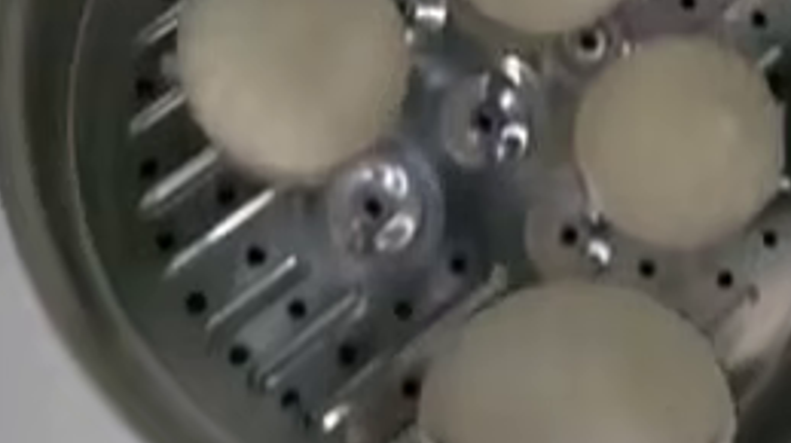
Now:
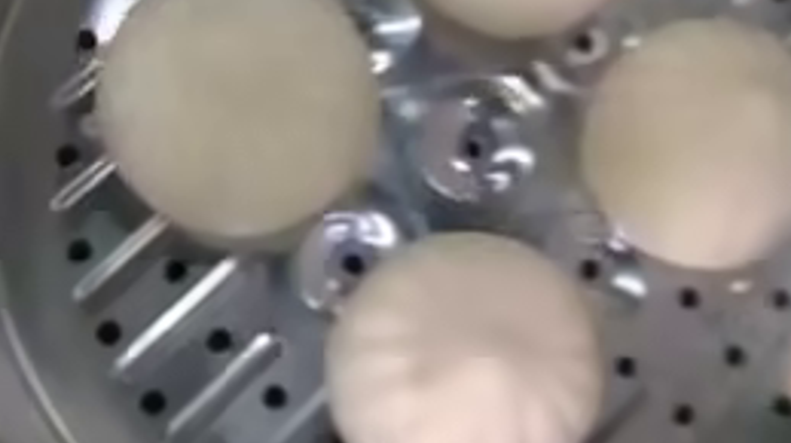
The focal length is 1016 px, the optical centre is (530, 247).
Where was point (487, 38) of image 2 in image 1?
[506, 29]
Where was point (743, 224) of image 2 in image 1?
[701, 215]
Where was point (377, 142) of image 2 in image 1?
[404, 108]
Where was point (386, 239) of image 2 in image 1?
[403, 190]
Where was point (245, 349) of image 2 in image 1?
[276, 267]
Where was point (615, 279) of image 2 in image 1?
[588, 246]
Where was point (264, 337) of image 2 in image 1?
[293, 259]
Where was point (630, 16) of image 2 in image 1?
[630, 25]
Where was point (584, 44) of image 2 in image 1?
[589, 43]
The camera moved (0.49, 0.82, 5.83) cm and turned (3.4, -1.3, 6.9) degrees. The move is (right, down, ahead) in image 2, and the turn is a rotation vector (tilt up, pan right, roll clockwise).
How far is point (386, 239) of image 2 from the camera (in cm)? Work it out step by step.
Match in image 1: (403, 190)
Lens distortion: small
With the camera's turn undone = (403, 190) rotated by (-3.4, 1.3, -6.9) degrees = (424, 264)
Disparity in x = 424 - 386 = 38 px
Pixels from centre = 424 - 530 = -106 px
Depth = (focal length * move right - pixels from centre * move ahead) / disparity = (1016 * 0.49 - (-106) * 5.83) / 38 = (497.84 - (-617.98)) / 38 = 1115.82 / 38 = 29.4 cm
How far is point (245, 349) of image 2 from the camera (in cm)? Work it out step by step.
Match in image 1: (276, 267)
Lens distortion: small
With the camera's turn undone = (276, 267) rotated by (-3.4, 1.3, -6.9) degrees = (307, 356)
Disparity in x = 307 - 245 = 62 px
Pixels from centre = 307 - 530 = -223 px
Depth = (focal length * move right - pixels from centre * move ahead) / disparity = (1016 * 0.49 - (-223) * 5.83) / 62 = (497.84 - (-1300.09)) / 62 = 1797.93 / 62 = 29.0 cm
